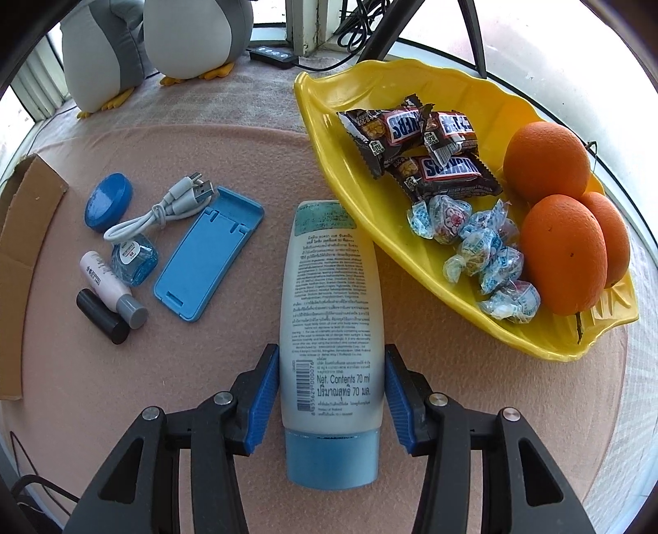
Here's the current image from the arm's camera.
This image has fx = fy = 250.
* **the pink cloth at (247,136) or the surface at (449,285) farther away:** the pink cloth at (247,136)
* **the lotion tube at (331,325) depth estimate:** 4.0 inches
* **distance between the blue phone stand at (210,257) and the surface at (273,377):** 3.0 inches
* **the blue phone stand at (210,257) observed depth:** 5.1 inches
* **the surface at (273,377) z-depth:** 3.8 inches
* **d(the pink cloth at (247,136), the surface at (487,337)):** 8.4 inches
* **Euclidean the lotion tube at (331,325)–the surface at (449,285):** 2.4 inches
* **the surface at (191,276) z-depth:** 5.0 inches
